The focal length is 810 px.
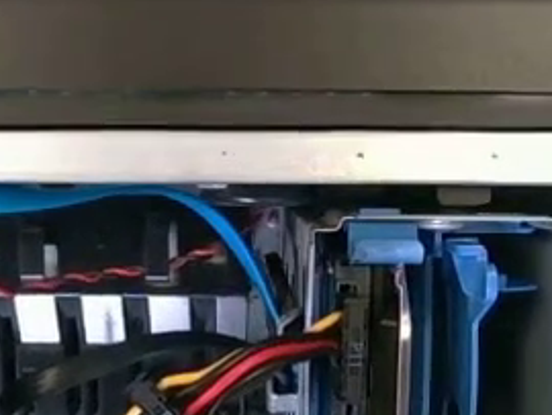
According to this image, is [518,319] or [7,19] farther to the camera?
[518,319]

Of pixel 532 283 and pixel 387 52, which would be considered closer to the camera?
pixel 387 52

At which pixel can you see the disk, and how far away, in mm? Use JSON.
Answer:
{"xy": [360, 403], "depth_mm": 192}

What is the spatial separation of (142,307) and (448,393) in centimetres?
9.5

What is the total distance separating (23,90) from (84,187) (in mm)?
30

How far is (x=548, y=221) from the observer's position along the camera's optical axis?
0.19 meters

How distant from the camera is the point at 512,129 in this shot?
17.4 centimetres

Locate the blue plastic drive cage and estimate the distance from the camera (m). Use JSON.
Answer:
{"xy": [458, 403], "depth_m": 0.225}

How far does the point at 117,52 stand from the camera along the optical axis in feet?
0.55

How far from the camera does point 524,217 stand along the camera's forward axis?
190 millimetres

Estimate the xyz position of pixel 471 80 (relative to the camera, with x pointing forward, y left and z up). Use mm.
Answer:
(170, -40, 26)

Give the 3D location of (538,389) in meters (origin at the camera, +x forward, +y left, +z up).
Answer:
(0.229, -0.075, -0.052)

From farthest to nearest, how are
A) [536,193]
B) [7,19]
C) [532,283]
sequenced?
[532,283] → [536,193] → [7,19]

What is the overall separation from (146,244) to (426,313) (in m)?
0.08

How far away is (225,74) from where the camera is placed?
0.550 feet

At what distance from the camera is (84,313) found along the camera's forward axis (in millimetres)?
242

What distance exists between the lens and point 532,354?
231 mm

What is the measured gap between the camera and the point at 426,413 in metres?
0.23

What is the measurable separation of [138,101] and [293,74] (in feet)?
0.11
